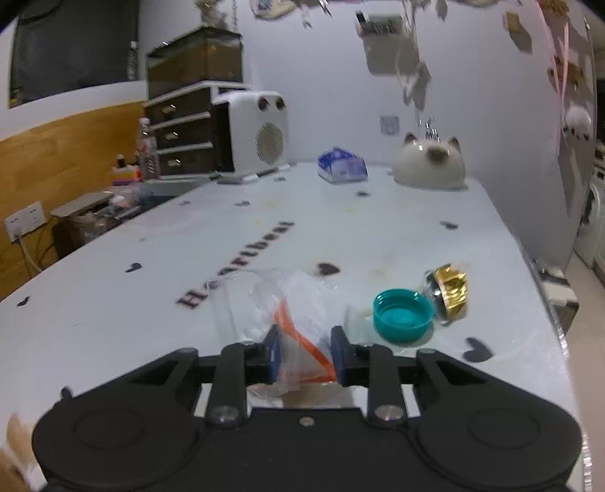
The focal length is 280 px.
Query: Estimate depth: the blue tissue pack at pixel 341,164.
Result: 59.8 cm
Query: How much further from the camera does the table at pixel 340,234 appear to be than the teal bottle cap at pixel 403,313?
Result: 15.1 cm
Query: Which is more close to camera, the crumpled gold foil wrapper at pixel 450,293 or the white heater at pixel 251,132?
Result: the crumpled gold foil wrapper
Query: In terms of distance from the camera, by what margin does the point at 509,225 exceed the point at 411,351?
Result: 49.3 cm
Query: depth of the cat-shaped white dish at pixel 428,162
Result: 53.8 cm
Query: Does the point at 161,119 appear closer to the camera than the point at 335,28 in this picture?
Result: no
